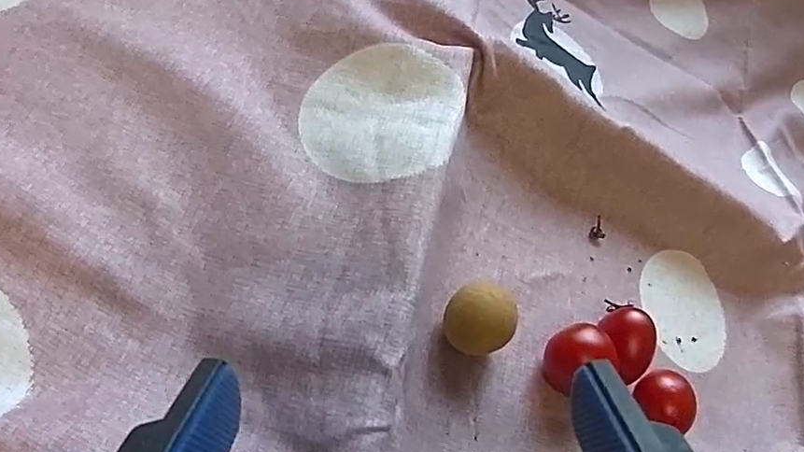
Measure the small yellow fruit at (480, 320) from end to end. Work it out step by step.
Physical size ≈ 2.6 cm
Edges: (480, 281), (480, 356)
Apparent size = 356 - 281 = 75 px
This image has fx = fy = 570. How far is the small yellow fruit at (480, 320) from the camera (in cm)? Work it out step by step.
Depth = focal length · physical size / apparent size = 570 · 2.6 / 75 = 19.8 cm
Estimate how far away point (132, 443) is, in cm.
8.3
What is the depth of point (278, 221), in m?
0.186
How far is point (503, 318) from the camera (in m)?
0.194
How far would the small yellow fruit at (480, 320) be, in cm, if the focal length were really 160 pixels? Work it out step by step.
Depth = focal length · physical size / apparent size = 160 · 2.6 / 75 = 5.5 cm
